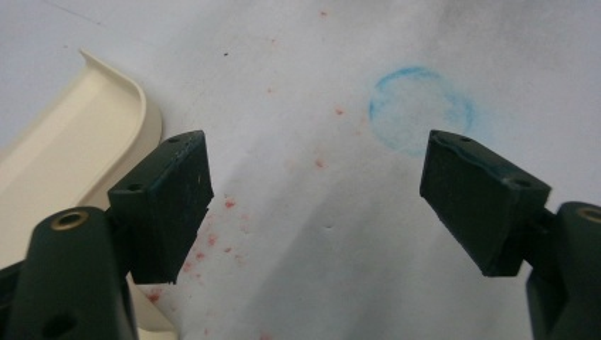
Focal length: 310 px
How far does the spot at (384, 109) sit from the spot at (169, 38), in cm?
around 15.2 cm
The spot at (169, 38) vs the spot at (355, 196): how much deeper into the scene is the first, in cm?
around 7.2 cm
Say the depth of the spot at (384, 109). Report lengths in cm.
around 14.7 cm
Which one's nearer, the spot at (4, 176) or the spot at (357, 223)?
the spot at (357, 223)
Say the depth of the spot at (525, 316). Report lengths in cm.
around 10.3 cm
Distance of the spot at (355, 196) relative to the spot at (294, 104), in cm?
around 5.9 cm
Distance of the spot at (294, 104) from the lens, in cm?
around 16.0 cm
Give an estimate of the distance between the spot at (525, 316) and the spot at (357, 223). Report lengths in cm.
around 6.4 cm
